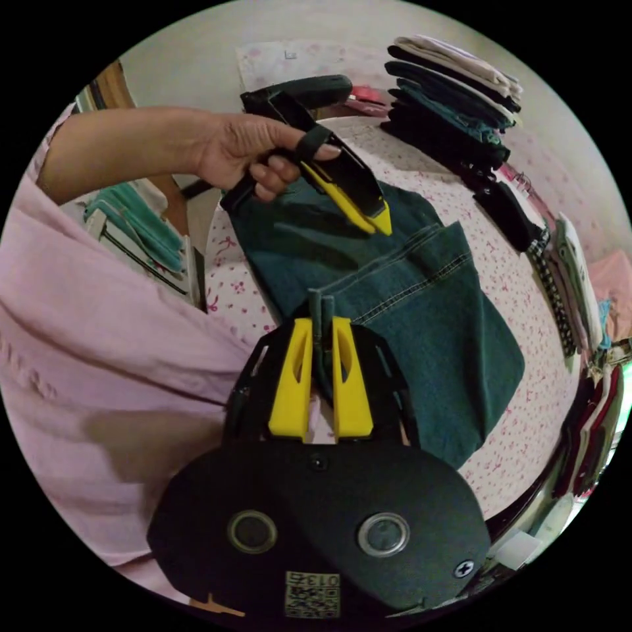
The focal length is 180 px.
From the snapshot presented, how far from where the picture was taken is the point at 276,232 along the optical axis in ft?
0.978

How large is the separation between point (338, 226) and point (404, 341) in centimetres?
22.7

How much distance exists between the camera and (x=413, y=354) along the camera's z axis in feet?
0.799

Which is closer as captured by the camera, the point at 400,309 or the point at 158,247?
the point at 400,309

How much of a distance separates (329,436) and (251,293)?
0.245 m

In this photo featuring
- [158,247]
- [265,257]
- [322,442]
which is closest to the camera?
[322,442]

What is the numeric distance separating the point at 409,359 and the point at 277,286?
0.733 feet

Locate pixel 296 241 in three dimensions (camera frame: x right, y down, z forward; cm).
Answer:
(-3.5, -13.3, 29.4)

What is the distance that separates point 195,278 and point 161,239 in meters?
0.441

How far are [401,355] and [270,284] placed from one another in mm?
221

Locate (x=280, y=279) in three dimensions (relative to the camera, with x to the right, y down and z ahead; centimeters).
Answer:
(-5.7, -6.3, 27.5)

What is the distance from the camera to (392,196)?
0.318m

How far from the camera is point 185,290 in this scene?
920 millimetres

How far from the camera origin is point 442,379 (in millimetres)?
236

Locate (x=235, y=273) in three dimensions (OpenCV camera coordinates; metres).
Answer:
(-0.142, -0.081, 0.296)

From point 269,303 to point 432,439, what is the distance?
0.335 m

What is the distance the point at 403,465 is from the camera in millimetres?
42

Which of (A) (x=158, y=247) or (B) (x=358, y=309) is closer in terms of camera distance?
(B) (x=358, y=309)

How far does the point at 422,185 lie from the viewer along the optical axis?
388mm

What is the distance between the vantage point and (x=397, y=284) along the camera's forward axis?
10.59 inches

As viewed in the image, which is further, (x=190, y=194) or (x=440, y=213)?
(x=190, y=194)

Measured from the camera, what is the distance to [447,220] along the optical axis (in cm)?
35.1

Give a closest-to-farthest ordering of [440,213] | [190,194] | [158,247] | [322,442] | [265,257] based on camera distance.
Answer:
[322,442]
[265,257]
[440,213]
[158,247]
[190,194]
